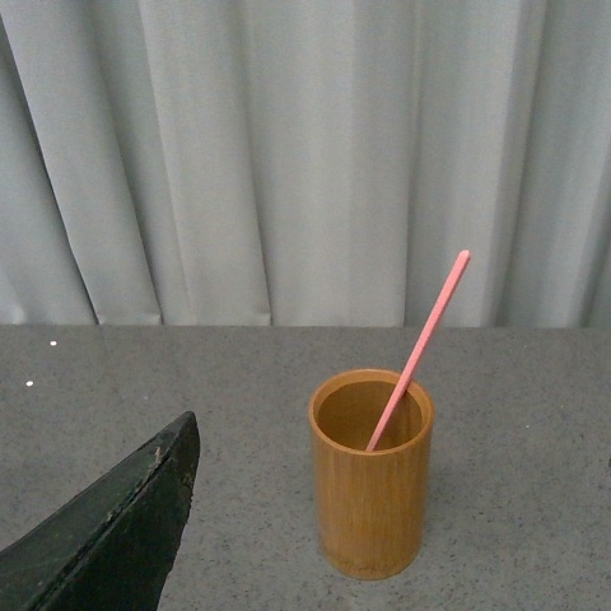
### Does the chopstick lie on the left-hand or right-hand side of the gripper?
With respect to the fingers, the chopstick is located on the right.

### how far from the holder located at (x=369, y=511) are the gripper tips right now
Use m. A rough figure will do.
Distance from the fingertips to the holder: 0.24 m.

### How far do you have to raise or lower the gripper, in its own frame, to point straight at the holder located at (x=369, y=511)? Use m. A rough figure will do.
The gripper's vertical error to the holder located at (x=369, y=511), expressed in its own frame, is 0.20 m down.

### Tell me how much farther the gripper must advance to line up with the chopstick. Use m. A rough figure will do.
Along the gripper's pointing direction, the chopstick lies ahead of the fingertips by 0.21 m.

